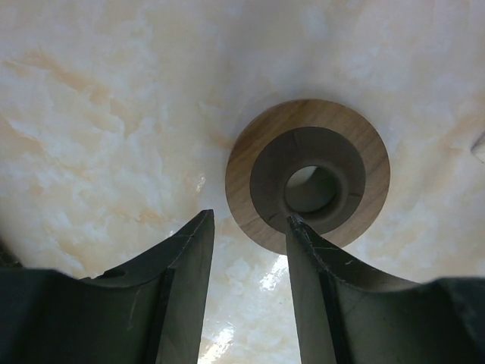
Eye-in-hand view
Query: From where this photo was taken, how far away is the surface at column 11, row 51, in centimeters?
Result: 16.7 centimeters
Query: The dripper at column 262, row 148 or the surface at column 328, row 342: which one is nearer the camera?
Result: the surface at column 328, row 342
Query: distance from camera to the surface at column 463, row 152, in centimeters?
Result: 18.4 centimeters
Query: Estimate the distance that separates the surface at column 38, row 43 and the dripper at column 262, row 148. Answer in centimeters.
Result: 14.0 centimeters
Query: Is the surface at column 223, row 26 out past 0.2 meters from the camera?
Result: nope
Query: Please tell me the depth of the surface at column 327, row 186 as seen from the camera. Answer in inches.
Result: 7.2 inches
